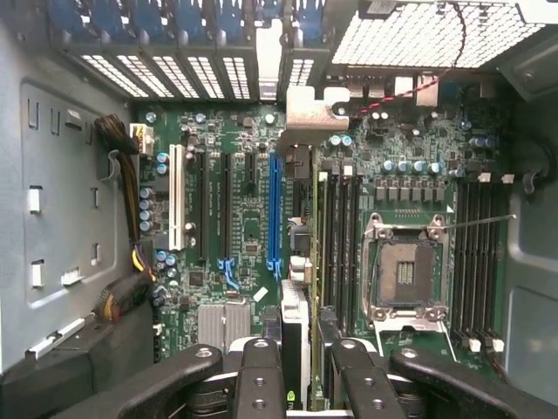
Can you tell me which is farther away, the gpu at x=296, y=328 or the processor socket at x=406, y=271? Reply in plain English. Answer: Farther: the processor socket
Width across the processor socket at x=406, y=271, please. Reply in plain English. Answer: 77 mm wide.
